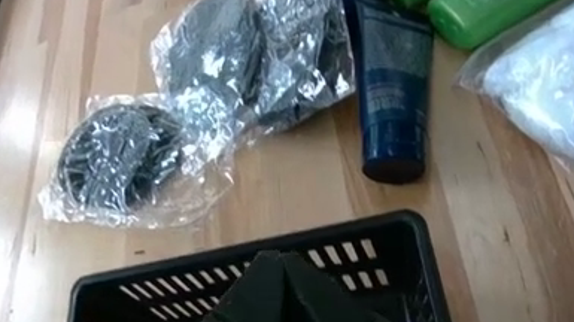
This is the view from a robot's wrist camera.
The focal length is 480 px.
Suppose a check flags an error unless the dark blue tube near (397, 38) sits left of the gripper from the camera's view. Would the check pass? no
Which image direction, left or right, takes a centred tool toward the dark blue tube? right
